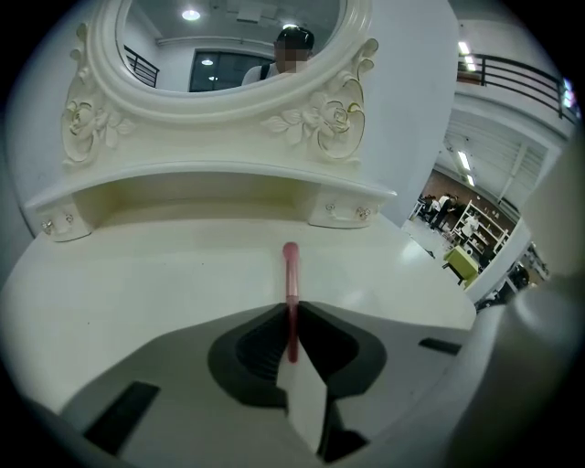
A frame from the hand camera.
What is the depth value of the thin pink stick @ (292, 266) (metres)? 0.140
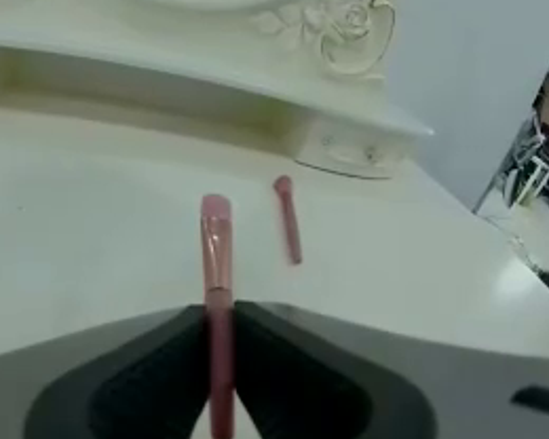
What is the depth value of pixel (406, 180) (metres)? 0.499
